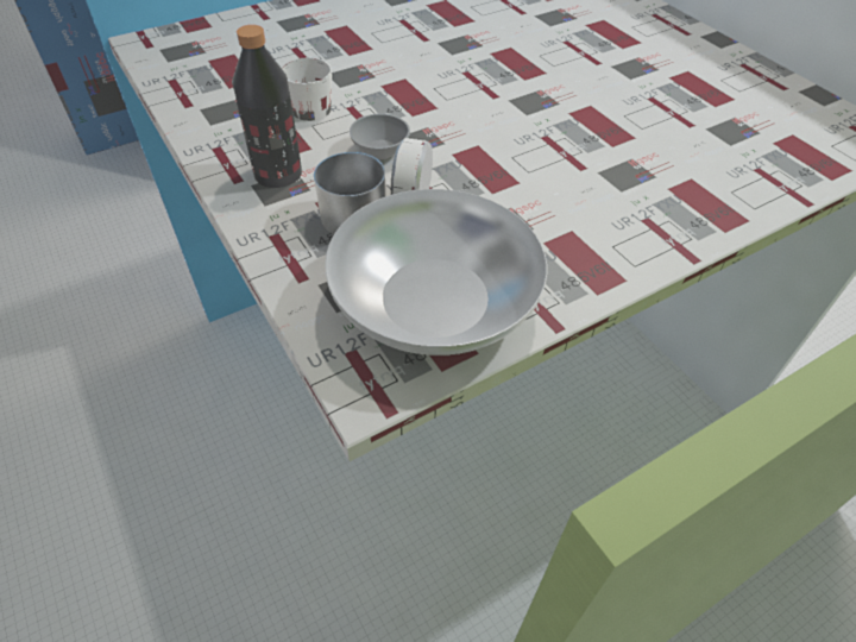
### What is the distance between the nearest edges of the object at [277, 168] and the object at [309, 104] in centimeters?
8.7

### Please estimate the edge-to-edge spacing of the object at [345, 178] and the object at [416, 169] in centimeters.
0.6

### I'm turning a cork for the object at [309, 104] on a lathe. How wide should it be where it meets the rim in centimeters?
6.8

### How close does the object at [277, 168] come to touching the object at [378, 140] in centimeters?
7.0

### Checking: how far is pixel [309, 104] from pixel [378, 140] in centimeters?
11.5

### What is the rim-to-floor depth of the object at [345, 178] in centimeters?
5.8

